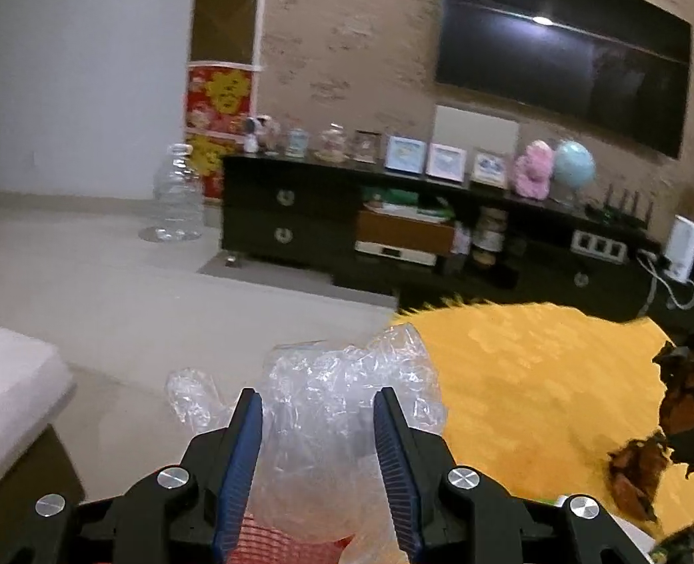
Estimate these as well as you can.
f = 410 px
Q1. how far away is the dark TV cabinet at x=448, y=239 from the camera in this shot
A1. 4.7 ft

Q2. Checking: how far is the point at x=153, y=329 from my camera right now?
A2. 3.6 ft

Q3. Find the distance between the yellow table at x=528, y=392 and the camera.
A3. 1.5 ft

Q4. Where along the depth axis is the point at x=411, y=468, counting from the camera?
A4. 0.3 ft

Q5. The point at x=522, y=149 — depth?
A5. 5.2 ft

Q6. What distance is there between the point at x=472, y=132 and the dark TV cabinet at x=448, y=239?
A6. 1.7 ft

